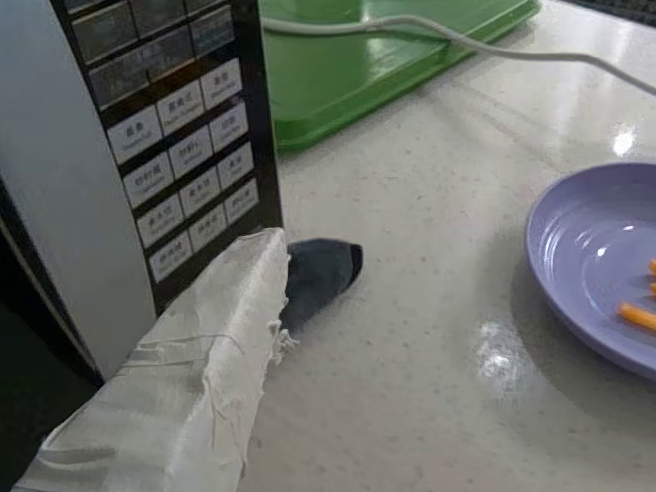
(1) Straight-line distance, the spot at (497, 153) to the green board at (352, 49)?
(A) 7.7 centimeters
(B) 34.3 centimeters
(C) 16.3 centimeters
(D) 3.7 centimeters
Solution: C
(2) Which would the camera see as farther away: the green board at (352, 49) or the spot at (179, 126)?
(A) the green board at (352, 49)
(B) the spot at (179, 126)
Solution: A
(3) How far does the camera sit from the spot at (371, 153)?
(A) 49.3 centimeters
(B) 29.6 centimeters
(C) 82.0 centimeters
(D) 17.7 centimeters
Solution: A
(4) how far away is the spot at (530, 409) from the camera in this shot
(A) 32.3 centimeters
(B) 57.4 centimeters
Solution: A
(5) Could you check which is nearer to the camera, the spot at (652, 36) or the spot at (497, 153)?
(A) the spot at (652, 36)
(B) the spot at (497, 153)
Solution: B
(6) I want the depth gap: how far behind the spot at (54, 323) is the spot at (361, 150)?
(A) 25.7 centimeters
(B) 38.9 centimeters
Solution: A
